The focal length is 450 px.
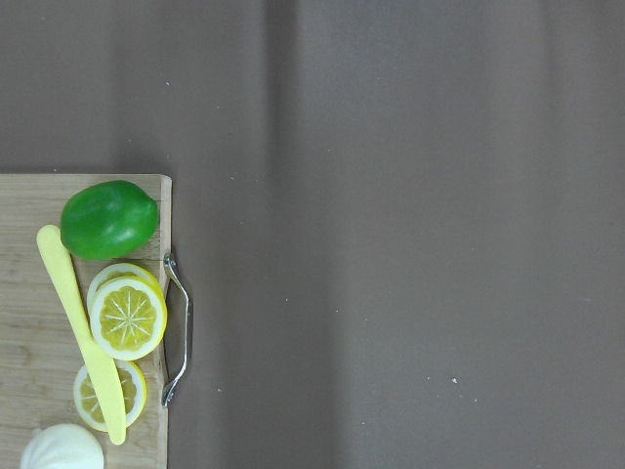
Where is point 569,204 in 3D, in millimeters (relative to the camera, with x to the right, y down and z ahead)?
(180, -20, 317)

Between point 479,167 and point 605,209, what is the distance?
3.55 inches

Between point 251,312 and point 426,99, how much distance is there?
206mm

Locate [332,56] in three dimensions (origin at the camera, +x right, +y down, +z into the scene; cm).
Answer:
(1.4, -13.3, 33.9)

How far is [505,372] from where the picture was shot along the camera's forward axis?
32.3 cm

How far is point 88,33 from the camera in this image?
364 millimetres

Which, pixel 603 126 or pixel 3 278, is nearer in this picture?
pixel 603 126

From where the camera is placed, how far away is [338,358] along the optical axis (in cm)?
33.9

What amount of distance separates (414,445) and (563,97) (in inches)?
10.69

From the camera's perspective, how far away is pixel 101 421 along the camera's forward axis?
13.39 inches

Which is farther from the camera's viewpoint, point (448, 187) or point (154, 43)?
point (154, 43)

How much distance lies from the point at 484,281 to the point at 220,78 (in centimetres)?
25.1

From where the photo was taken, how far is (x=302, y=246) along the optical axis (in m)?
0.342

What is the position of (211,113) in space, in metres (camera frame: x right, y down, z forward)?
(-0.079, -0.093, 0.351)

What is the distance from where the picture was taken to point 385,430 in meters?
0.334

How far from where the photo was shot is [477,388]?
32.5cm

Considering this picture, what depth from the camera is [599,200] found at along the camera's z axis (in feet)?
1.031

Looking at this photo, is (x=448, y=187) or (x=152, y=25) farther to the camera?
(x=152, y=25)

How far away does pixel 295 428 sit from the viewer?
0.343 meters

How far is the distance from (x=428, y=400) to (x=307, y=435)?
95 mm

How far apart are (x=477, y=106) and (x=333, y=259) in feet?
0.497
